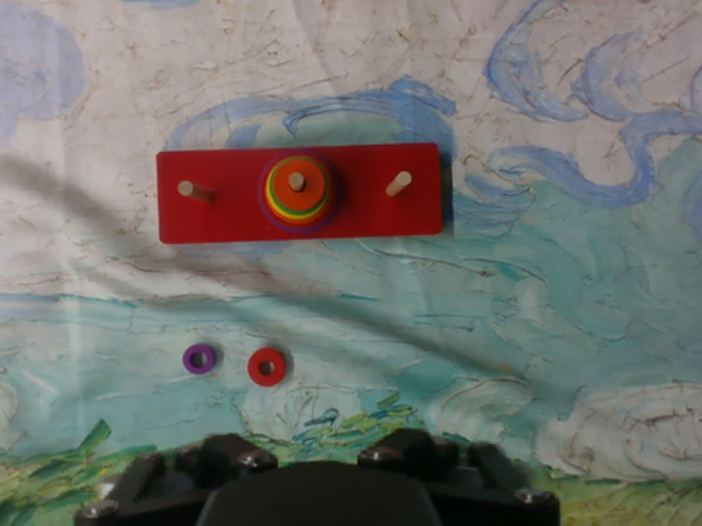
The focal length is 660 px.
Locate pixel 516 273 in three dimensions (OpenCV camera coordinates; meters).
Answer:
(0.108, 0.007, 0.433)

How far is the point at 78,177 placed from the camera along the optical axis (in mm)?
421

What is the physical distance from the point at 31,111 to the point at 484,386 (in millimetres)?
342

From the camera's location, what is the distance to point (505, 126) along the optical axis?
0.434 metres

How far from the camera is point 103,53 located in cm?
42.4

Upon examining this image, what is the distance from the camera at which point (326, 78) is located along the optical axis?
1.410 feet

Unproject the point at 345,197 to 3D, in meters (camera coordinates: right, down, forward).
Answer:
(-0.003, -0.041, 0.419)

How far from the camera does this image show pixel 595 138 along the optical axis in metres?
0.436

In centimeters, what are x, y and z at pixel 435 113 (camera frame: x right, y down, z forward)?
(5.5, -9.8, 43.2)

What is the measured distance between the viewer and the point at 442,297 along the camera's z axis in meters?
0.430

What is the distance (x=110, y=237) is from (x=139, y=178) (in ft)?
0.138

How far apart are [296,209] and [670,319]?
0.830ft

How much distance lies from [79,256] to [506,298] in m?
0.277

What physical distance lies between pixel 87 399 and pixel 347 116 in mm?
248

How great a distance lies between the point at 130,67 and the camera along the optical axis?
425mm

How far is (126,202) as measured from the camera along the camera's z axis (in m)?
0.422

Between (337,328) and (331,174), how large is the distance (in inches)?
3.89

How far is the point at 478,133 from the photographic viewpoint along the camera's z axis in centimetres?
43.3
